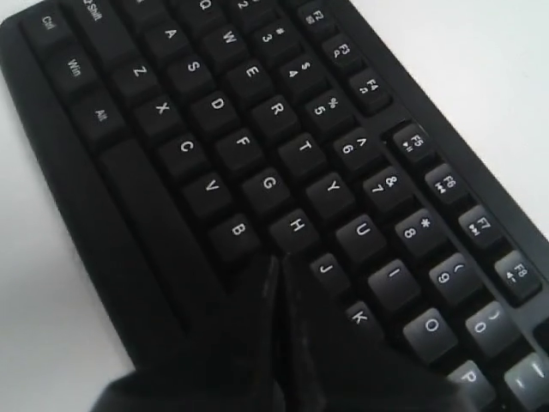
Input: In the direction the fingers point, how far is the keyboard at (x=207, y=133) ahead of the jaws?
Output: 5.6 cm.
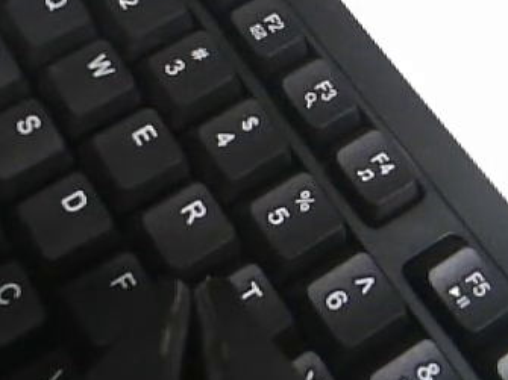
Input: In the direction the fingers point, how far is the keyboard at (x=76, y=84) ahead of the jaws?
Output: 4.8 cm.
